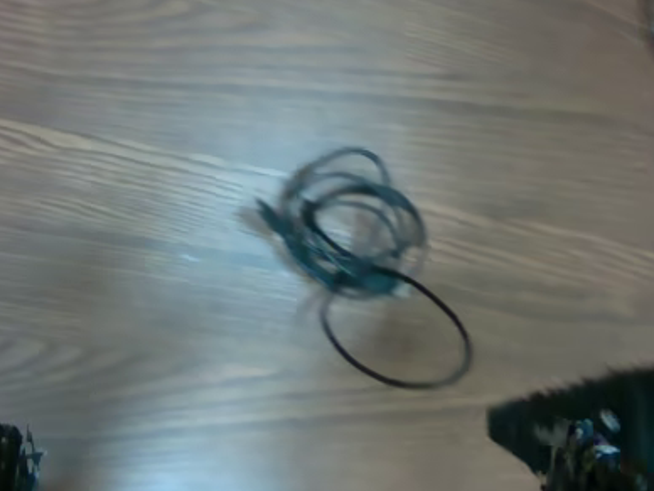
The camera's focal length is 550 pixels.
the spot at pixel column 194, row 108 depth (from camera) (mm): 439
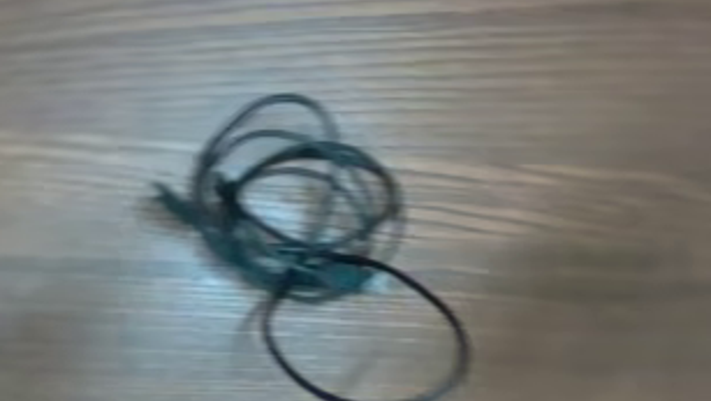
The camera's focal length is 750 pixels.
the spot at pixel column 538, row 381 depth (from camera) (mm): 503
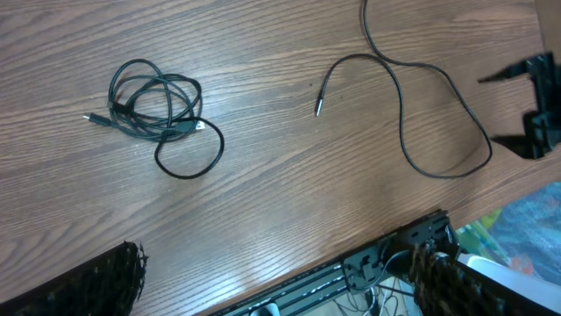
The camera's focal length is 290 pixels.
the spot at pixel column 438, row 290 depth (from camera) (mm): 84
